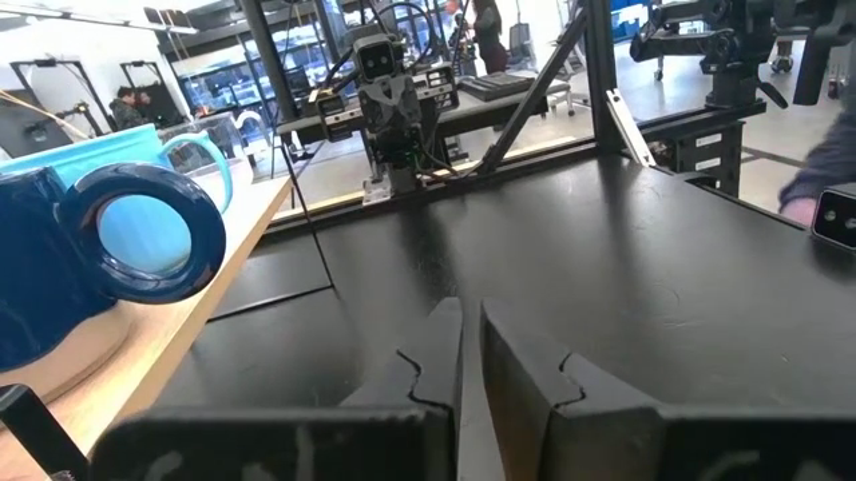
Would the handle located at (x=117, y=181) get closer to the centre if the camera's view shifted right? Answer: no
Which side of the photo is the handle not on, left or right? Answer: right
